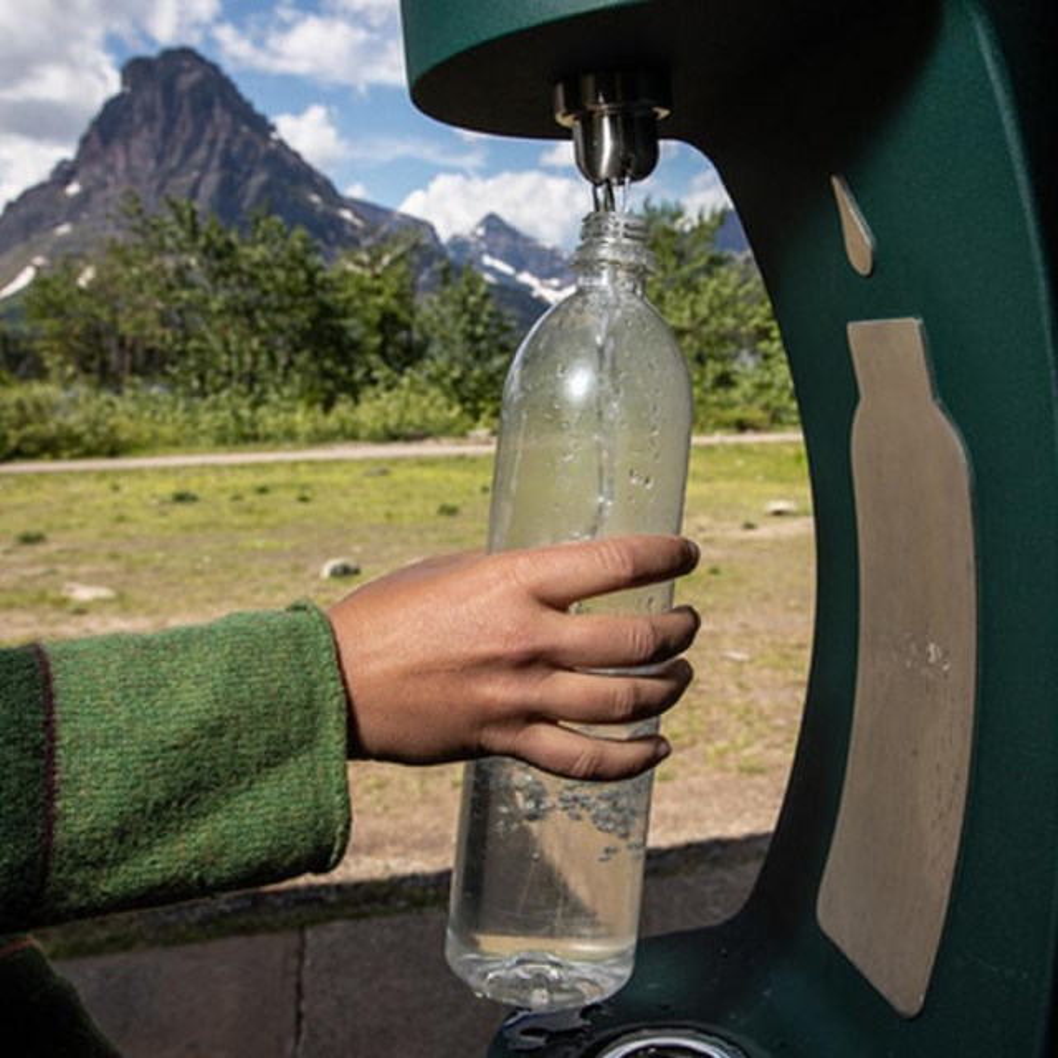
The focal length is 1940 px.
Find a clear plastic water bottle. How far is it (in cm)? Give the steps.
Location: (552, 495)
Edges: (533, 1004), (612, 210)
Apparent size = √((612 - 533)² + (1004 - 210)²) = 798 px
Physical size ≈ 34.3 cm
Distance = focal length × physical size / apparent size = 1940 × 34.3 / 798 = 83.4 cm
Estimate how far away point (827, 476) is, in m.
0.875
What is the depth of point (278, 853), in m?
0.725
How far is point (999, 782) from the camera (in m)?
0.731
